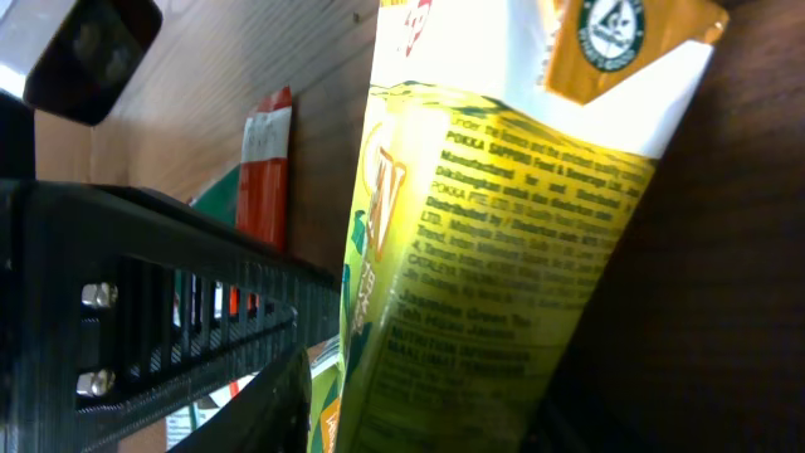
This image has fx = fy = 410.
Say the move that gets the fingers lined up with the packet @ column 532, row 89. (Unit: millimetres) A rough figure will do. Don't use digits.
Answer:
Nineteen millimetres to the right, sixty-five millimetres up
distance from camera to the packet @ column 532, row 89 (millimetres)? A rough figure will do. Don't use digits.
Answer:
Fifty-five millimetres
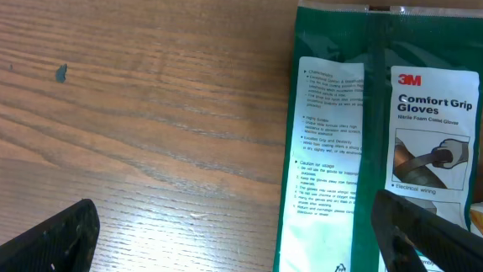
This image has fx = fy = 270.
Say the move that gets the fingers lined up with the packet @ column 390, row 65. (Unit: millimetres) A rough figure will do. Don't use digits.
Answer:
One hundred twenty-one millimetres to the right, twenty-four millimetres up
distance from camera to the packet @ column 390, row 65 (millimetres)? A rough figure will do. Don't use digits.
Answer:
Two hundred three millimetres
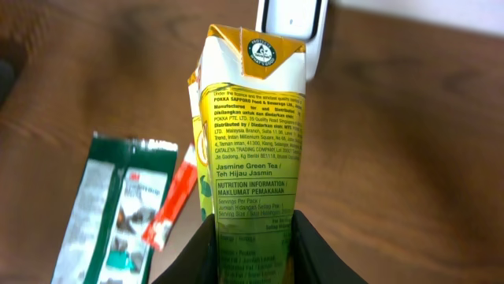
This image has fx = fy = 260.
distance from camera to the red packet (millimetres)? A rough figure will do. Don't use digits.
Answer:
Three hundred forty-six millimetres
